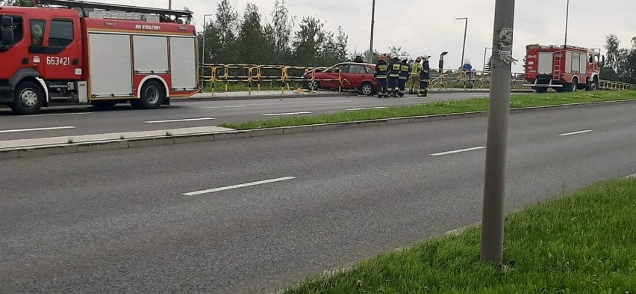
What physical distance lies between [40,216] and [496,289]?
185 inches

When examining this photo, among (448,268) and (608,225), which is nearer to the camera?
(448,268)

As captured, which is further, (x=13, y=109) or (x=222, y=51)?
(x=222, y=51)

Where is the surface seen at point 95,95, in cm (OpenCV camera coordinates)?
(-633, -147, 2070)

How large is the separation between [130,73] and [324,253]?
1657 cm

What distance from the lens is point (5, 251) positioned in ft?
19.6

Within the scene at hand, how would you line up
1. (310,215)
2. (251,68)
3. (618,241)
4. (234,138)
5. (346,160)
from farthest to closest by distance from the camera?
1. (251,68)
2. (234,138)
3. (346,160)
4. (310,215)
5. (618,241)

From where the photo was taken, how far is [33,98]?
19.1 meters

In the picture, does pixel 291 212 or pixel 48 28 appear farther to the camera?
pixel 48 28

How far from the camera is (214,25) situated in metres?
55.7

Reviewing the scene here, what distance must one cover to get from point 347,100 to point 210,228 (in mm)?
22225

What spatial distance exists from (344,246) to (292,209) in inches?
60.7

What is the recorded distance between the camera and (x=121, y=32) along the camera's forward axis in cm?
2130

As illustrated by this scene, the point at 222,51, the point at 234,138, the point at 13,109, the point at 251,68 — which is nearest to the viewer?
the point at 234,138

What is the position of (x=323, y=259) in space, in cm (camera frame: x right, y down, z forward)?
(5, 95, 614)

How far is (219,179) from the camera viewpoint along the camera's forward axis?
32.1ft

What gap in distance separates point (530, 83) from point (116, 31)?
104 feet

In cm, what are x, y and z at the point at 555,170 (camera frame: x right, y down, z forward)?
(375, 38, 1150)

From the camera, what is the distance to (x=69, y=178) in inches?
373

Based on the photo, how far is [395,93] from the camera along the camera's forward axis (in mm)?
32750

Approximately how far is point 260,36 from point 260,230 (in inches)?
1878

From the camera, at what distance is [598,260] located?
213 inches

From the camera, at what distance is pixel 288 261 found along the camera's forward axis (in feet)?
19.8
